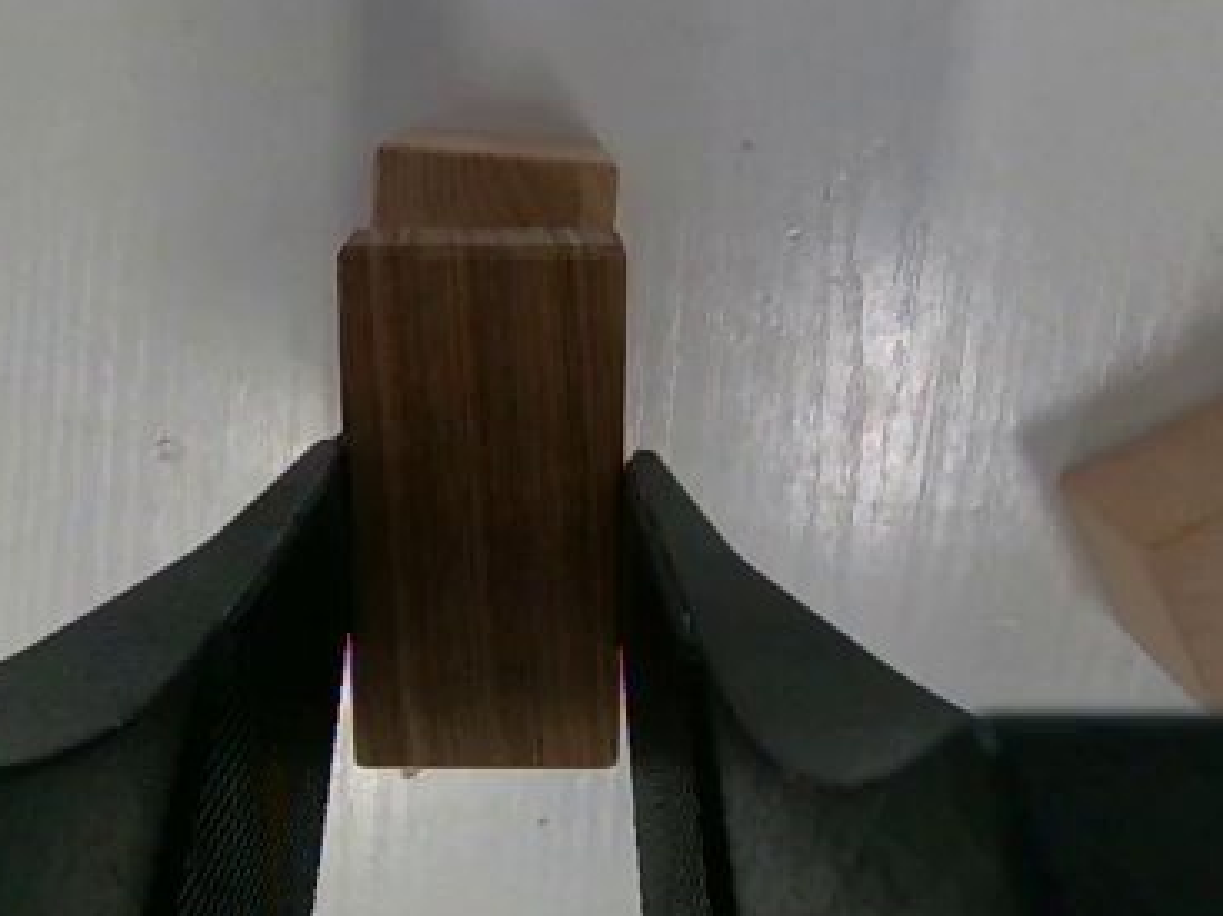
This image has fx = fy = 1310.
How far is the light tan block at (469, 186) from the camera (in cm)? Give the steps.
Physical size ≈ 3.0 cm
Edges: (374, 186), (614, 186)
Size in the image = 614 − 374 = 240 px
Depth = focal length × physical size / size in the image = 1310 × 3.0 / 240 = 16.4 cm
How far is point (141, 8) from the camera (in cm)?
18.1
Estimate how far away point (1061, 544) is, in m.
0.198
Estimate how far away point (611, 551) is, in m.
0.140
